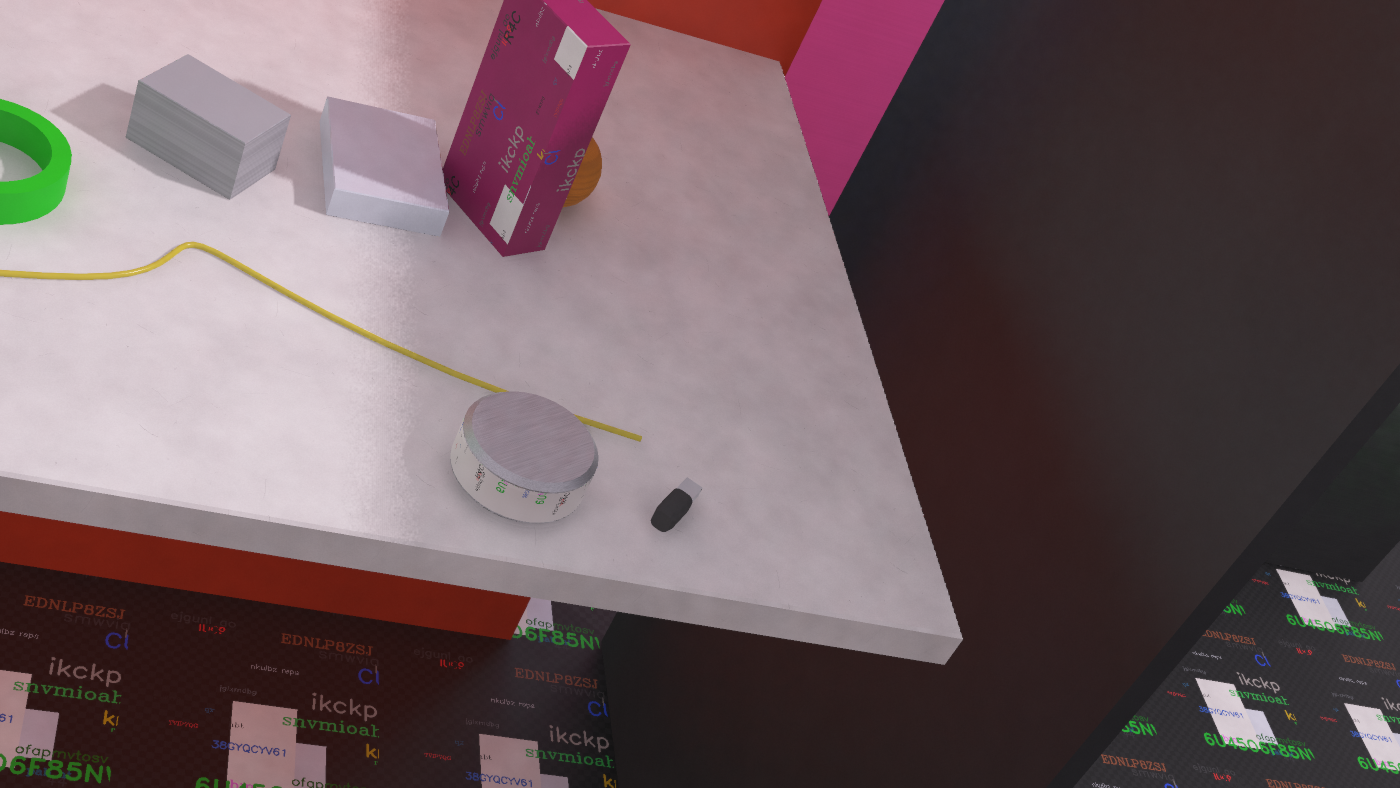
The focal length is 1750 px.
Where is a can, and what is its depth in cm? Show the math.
Location: (524, 457)
Endpoints: (459, 429), (588, 485)
Size in pixels = √((588 − 459)² + (485 − 429)²) = 141 px
Real size ≈ 8.2 cm
Distance from the camera = focal length × real size / size in pixels = 1750 × 8.2 / 141 = 101.8 cm
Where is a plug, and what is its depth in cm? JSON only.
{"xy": [675, 505], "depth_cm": 107.8}
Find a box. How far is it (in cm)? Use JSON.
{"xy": [531, 118], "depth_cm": 117.8}
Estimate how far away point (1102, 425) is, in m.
1.251
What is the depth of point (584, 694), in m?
2.105
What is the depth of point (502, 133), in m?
1.203
